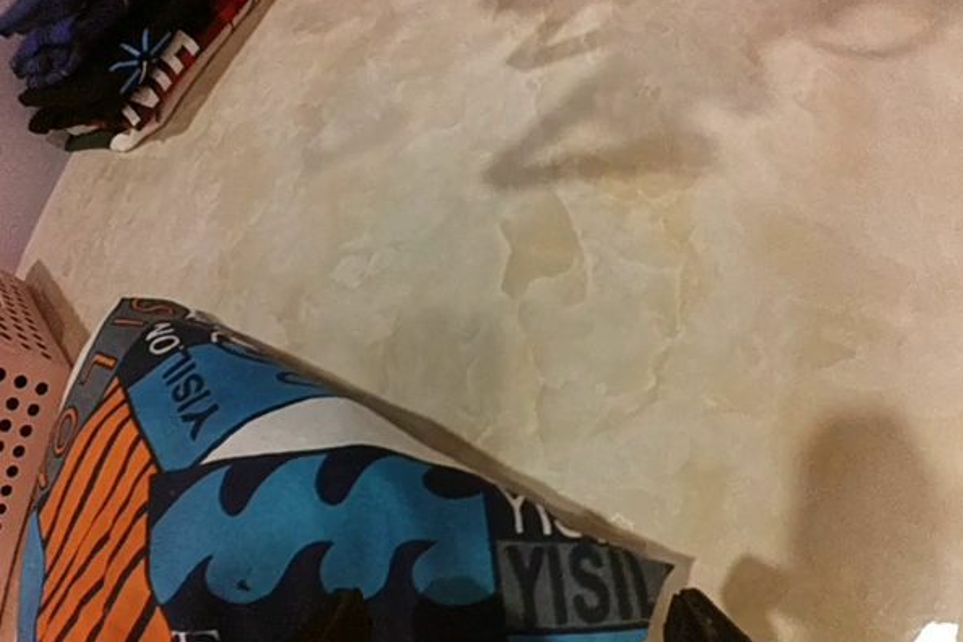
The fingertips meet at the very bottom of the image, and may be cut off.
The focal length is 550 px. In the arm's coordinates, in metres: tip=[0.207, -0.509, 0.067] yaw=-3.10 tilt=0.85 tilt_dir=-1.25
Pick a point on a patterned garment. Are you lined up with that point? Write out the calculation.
Patterned garment: pixel (218, 490)
Where the gripper would land if lowered vertically: (546, 608)
Error right in the picture: about -0.080 m
Error up in the picture: about 0.024 m
Picture right, in the arm's axes = (cos(yaw), sin(yaw)) = (cos(-3.10), sin(-3.10)) = (-0.999, -0.042)
Picture up, in the arm's axes = (-sin(yaw), cos(yaw)) = (0.042, -0.999)
Move = error right * picture right + error up * picture up = -0.080 * (-0.999, -0.042) + 0.024 * (0.042, -0.999) = (0.081, -0.021) m
Target = tip + move = (0.207, -0.509) + (0.081, -0.021) = (0.288, -0.530) m
Length of the move = sqrt(0.081^2 + (-0.021)^2) = 0.084 m
Lined up (within 0.02 m)? 0.084 >= 0.02, so no
